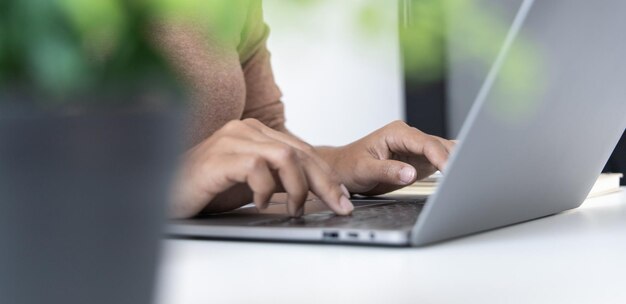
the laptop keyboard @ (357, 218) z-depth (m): 1.259
